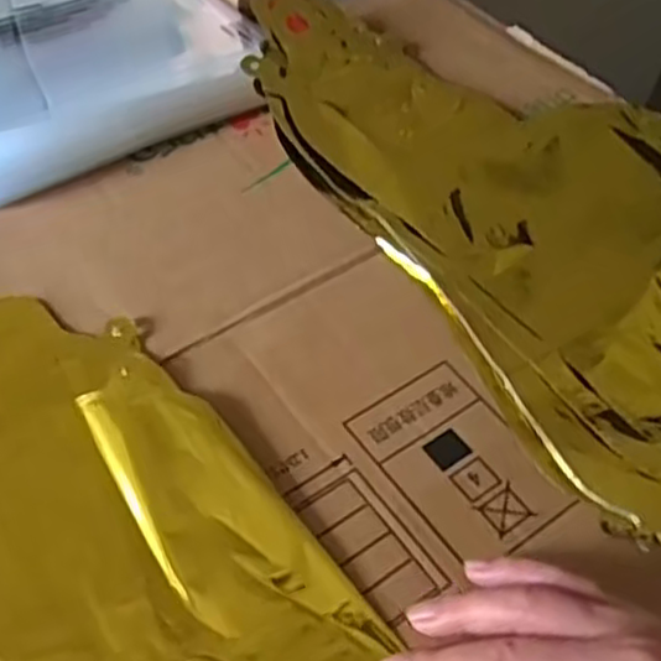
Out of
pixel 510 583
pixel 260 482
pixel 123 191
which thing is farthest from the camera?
pixel 123 191

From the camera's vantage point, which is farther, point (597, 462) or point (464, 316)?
point (464, 316)

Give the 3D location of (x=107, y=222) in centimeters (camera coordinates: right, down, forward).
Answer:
(-12.5, -6.1, 47.9)

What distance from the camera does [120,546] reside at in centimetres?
35.7

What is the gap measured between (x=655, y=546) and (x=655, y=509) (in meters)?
0.02

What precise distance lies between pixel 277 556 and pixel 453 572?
7.4 cm

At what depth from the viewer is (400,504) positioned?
15.23 inches

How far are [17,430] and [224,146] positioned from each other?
0.747 ft

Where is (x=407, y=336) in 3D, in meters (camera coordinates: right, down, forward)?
(0.039, 0.003, 0.443)

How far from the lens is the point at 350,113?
0.53 meters

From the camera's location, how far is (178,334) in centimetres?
43.3

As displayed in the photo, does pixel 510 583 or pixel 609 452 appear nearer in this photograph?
pixel 510 583

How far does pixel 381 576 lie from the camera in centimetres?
36.6

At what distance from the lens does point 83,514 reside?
0.36 m

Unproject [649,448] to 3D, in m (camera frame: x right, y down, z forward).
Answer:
(0.146, 0.054, 0.411)

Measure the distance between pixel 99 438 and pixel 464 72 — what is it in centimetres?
38.3

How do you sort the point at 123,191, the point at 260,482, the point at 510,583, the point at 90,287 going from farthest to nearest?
the point at 123,191, the point at 90,287, the point at 260,482, the point at 510,583

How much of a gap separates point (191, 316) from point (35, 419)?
0.10 m

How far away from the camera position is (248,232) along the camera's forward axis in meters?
0.49

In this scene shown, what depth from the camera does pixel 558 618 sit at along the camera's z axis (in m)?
0.32

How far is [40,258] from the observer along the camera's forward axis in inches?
17.89

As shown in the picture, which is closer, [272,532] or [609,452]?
[272,532]

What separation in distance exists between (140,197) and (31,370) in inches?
5.33
